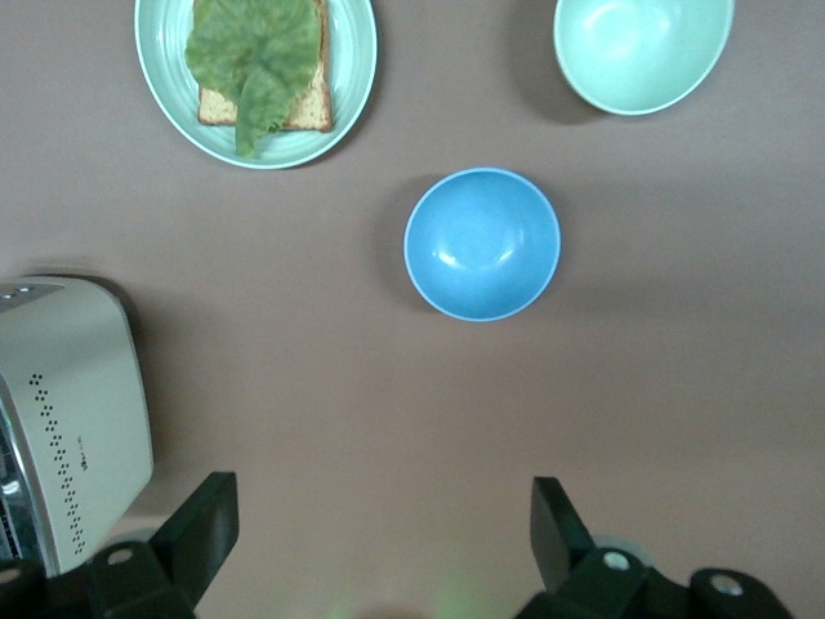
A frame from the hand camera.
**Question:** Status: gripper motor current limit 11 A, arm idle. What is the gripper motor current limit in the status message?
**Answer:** 11 A

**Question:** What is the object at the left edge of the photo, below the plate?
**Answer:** It looks like a toaster with a pale casing.

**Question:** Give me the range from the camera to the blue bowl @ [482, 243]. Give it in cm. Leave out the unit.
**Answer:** 47.5

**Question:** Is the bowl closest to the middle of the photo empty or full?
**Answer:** The bowl is empty.

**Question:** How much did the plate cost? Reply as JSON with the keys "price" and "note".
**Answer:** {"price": null, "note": "The photo can't show what the plate cost."}

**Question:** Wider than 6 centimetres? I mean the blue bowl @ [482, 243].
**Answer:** Yes.

